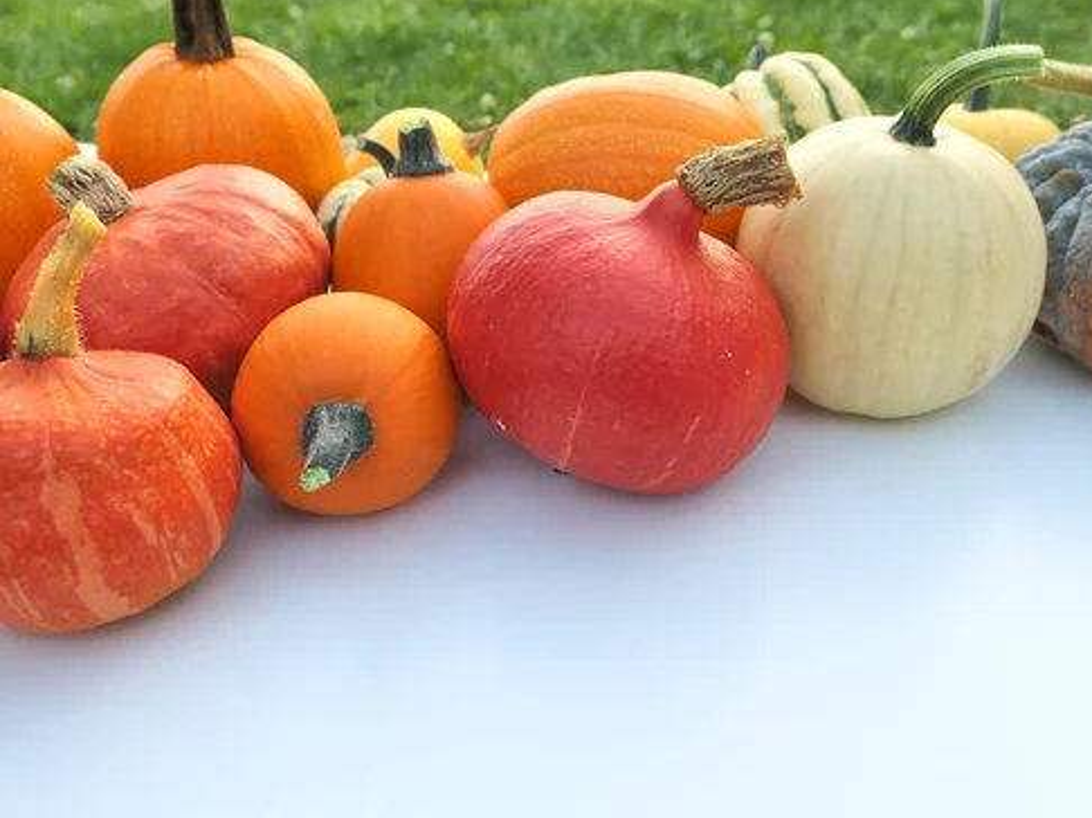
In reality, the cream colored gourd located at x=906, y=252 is 16 centimeters wide.
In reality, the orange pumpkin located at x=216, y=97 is 13 centimeters wide.
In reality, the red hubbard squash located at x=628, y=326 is 16 centimeters wide.
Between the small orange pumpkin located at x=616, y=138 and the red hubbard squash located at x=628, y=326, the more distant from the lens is the small orange pumpkin.
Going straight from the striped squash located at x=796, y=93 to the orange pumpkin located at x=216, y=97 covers 37 centimeters.
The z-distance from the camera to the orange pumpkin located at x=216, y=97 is 105 centimeters.
